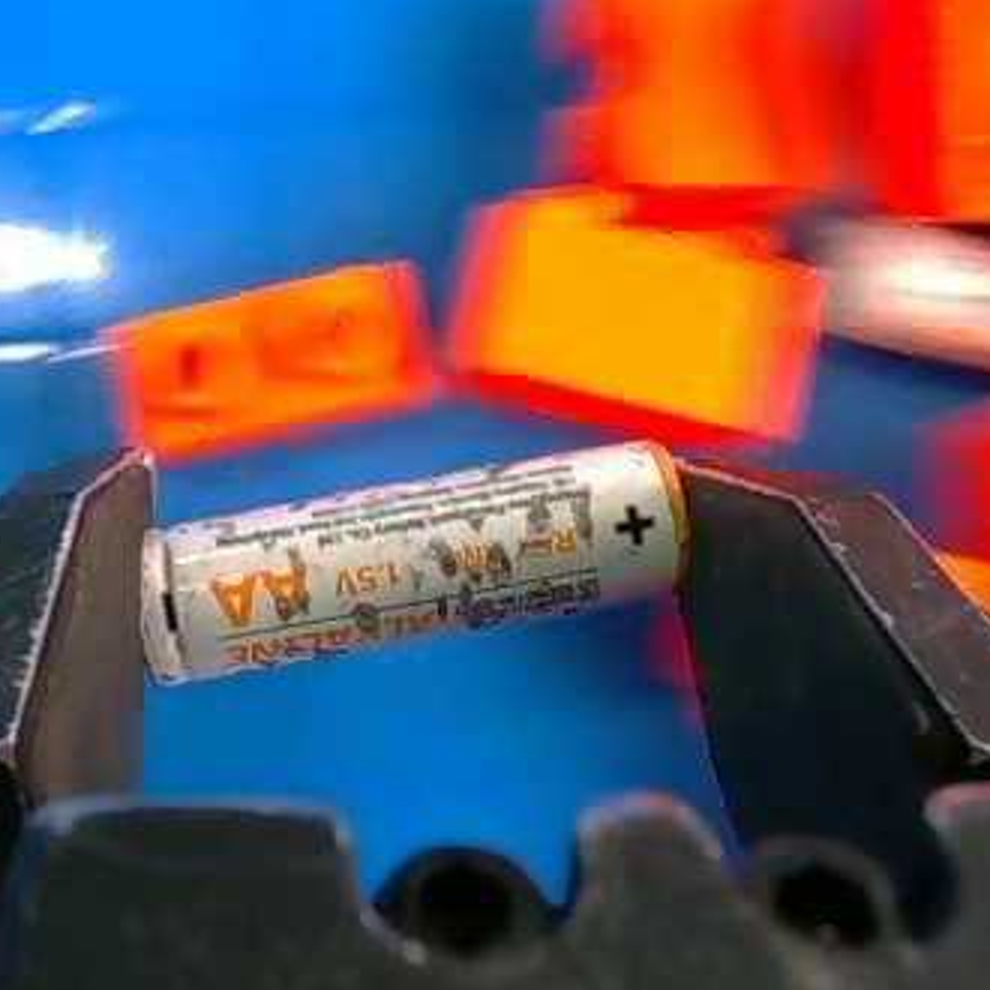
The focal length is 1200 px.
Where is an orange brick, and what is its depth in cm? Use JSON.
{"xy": [265, 364], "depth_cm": 12.7}
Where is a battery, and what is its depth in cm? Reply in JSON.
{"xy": [487, 547], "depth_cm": 10.1}
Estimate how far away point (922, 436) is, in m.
0.131
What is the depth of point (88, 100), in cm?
14.3
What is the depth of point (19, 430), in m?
0.133
